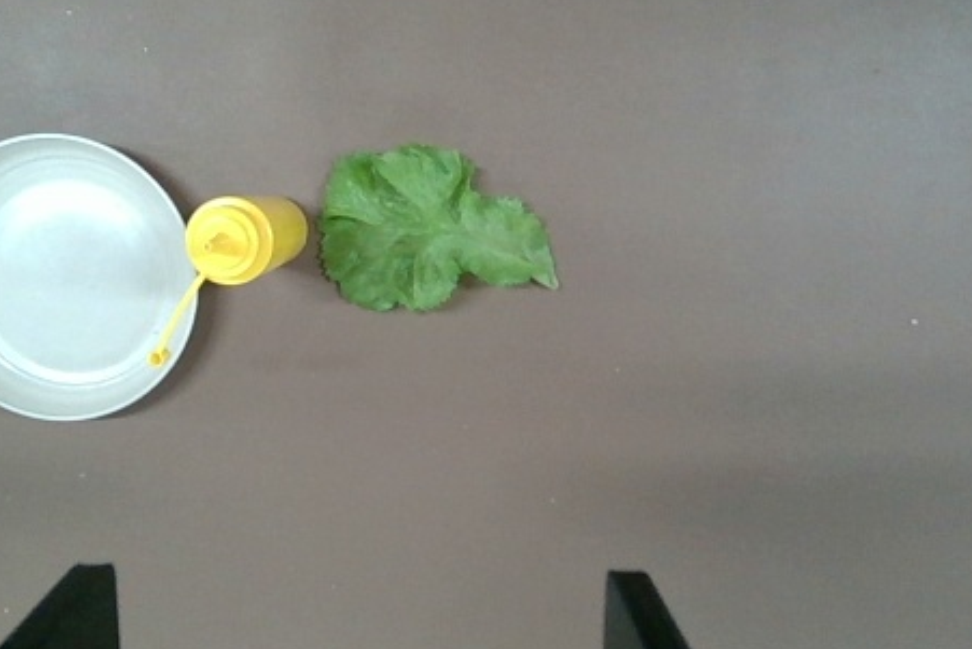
The arm's lateral step to align the jaws with the green lettuce leaf @ (406, 227) is 3 millimeters to the right.
Depth-wise, along the approach, the green lettuce leaf @ (406, 227) lies in front of the fingers by 405 millimeters.
In the tool frame, the up-or-down offset from the tool line to the green lettuce leaf @ (406, 227) is 52 millimeters up.
